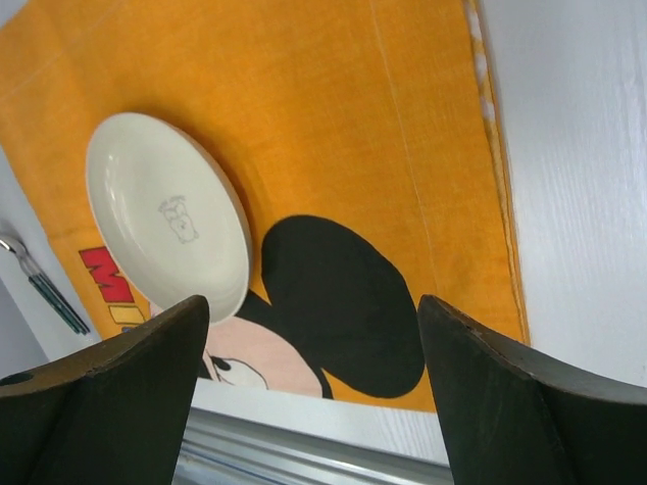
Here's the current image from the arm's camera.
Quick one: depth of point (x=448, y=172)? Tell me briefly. From the lens, point (x=448, y=172) is about 9.0 inches away.
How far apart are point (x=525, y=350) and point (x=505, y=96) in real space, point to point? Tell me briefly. The 3D distance between point (x=525, y=350) and point (x=505, y=96) comes to 6.1 inches.
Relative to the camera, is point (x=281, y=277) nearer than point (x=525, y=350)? No
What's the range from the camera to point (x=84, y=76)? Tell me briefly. The camera depth at point (x=84, y=76) is 14.1 inches.
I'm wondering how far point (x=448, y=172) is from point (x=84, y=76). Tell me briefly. Between point (x=84, y=76) and point (x=448, y=172), the distance is 13.2 inches.
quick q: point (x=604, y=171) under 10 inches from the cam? Yes
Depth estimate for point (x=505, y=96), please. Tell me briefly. The image puts point (x=505, y=96) at a depth of 8.0 inches.
